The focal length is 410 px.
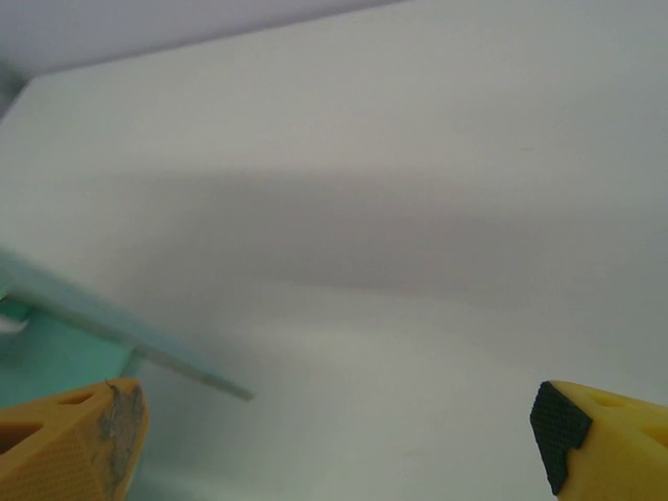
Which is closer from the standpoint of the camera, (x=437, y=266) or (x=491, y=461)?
(x=491, y=461)

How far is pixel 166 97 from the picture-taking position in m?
0.532

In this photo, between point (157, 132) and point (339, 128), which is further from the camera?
point (157, 132)

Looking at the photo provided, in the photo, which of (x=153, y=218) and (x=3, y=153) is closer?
(x=153, y=218)

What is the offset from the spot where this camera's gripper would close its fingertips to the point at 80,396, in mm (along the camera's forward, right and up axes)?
(-11, -53, 6)

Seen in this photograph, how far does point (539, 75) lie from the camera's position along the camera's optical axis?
1.142 ft

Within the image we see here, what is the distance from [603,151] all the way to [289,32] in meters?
0.386

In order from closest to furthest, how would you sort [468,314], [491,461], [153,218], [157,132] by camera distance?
1. [491,461]
2. [468,314]
3. [153,218]
4. [157,132]

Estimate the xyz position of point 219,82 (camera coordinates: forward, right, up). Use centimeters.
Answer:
(50.6, -14.5, 20.8)

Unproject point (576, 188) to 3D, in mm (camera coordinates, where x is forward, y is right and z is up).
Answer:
(291, 173, 44)

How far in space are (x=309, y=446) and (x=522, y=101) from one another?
1.042ft

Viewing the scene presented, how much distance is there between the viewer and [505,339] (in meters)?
0.259

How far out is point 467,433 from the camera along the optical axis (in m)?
0.242

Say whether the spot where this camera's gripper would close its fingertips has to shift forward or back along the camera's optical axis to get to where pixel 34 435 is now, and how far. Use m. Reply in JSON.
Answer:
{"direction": "back", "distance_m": 0.026}

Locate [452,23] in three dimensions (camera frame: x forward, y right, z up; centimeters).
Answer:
(41.6, 12.0, 23.3)

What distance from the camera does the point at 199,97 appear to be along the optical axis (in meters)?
0.506

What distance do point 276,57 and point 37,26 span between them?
429mm

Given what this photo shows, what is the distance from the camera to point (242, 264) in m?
0.359

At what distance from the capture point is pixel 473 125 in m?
0.346

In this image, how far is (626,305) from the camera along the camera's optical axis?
246mm

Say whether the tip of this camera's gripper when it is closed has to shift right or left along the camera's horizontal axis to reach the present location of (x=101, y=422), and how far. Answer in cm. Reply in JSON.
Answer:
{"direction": "left", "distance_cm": 4.7}

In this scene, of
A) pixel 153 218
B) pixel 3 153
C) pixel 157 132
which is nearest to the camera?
pixel 153 218

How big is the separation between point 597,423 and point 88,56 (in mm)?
821

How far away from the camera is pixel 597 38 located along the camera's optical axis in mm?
347

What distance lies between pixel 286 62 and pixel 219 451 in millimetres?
413

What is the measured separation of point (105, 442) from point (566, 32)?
1.450 ft

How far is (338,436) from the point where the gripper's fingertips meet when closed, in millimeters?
192
